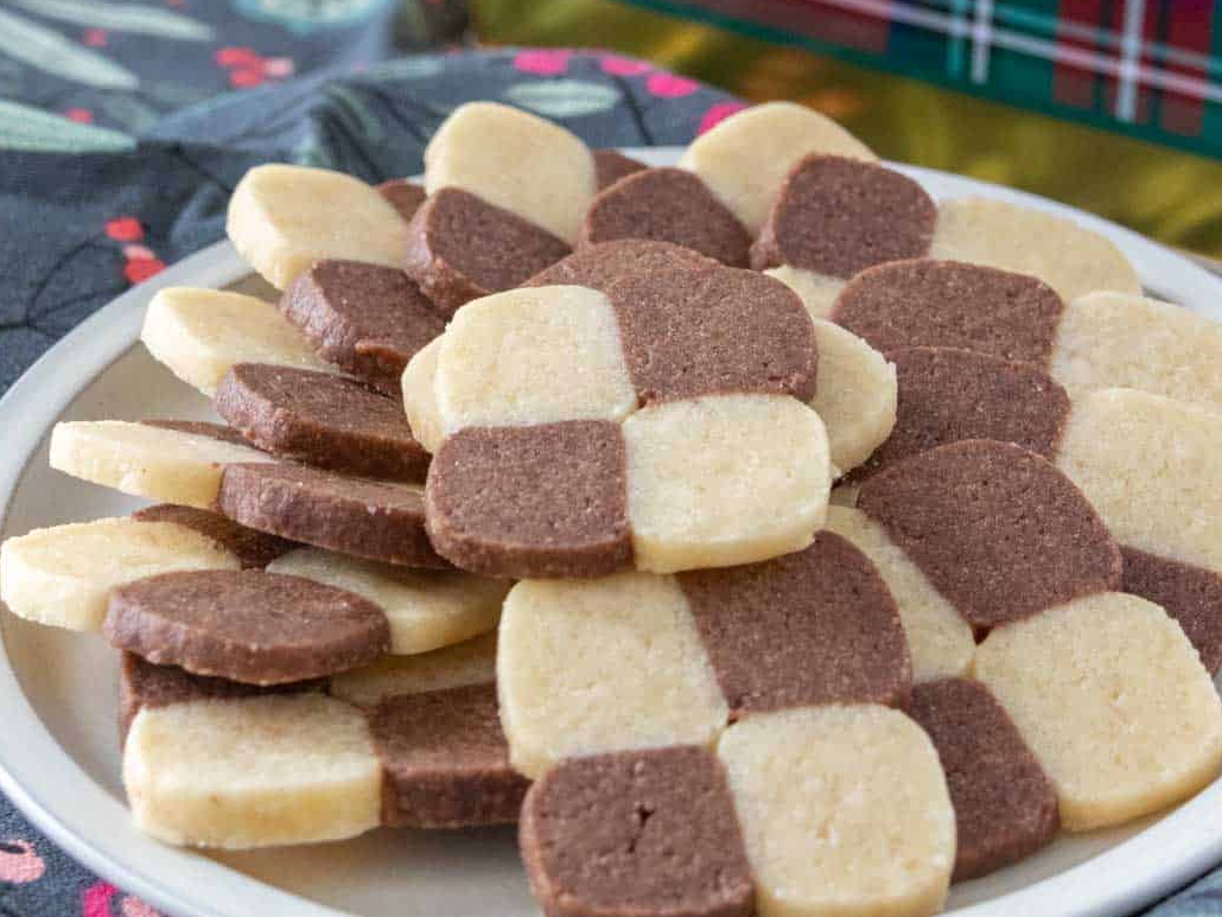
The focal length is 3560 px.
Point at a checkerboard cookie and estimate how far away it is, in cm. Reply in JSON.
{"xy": [226, 545], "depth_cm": 37.8}
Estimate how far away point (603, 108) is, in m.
0.505
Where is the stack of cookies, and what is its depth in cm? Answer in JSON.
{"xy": [668, 532], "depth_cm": 35.6}
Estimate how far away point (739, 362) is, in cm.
37.7
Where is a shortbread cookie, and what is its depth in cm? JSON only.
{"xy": [1056, 333], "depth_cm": 41.1}
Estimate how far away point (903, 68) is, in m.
0.514
